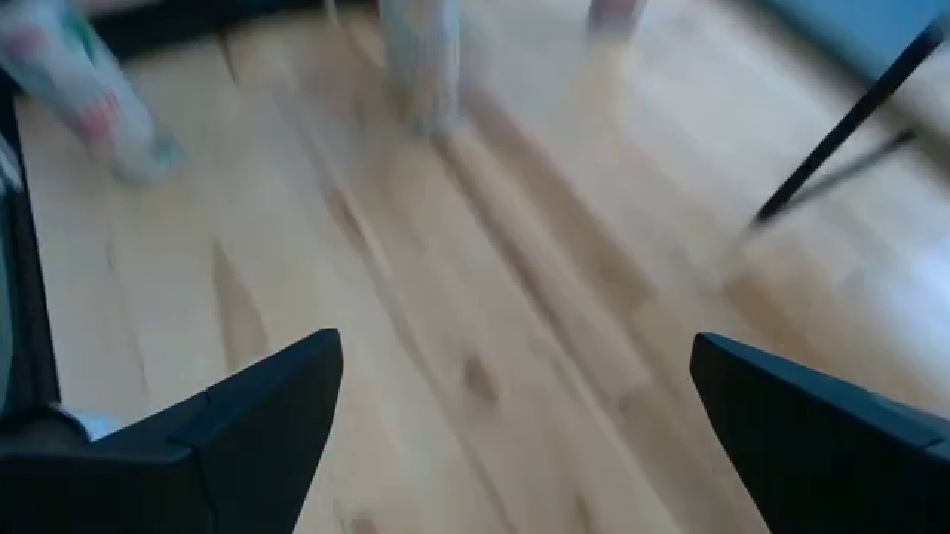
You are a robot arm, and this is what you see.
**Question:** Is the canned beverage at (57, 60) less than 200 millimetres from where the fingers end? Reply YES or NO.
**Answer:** NO

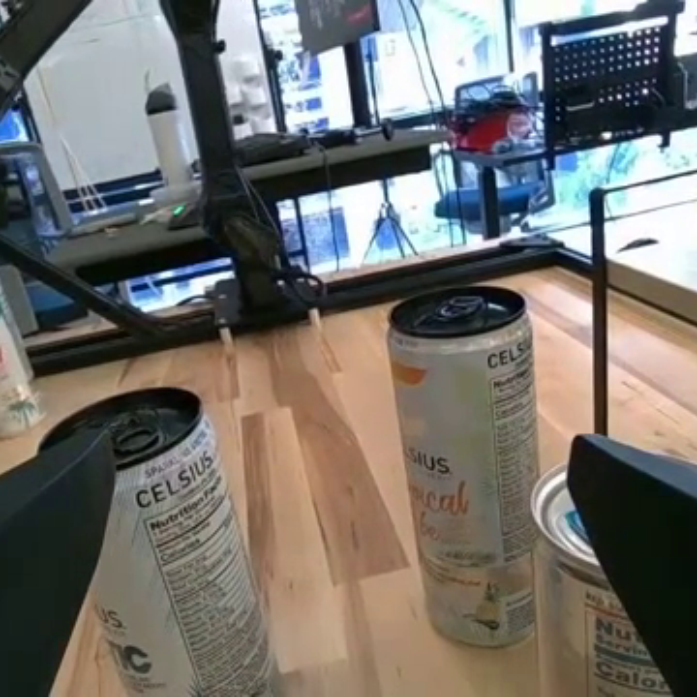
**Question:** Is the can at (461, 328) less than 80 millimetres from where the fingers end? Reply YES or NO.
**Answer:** NO

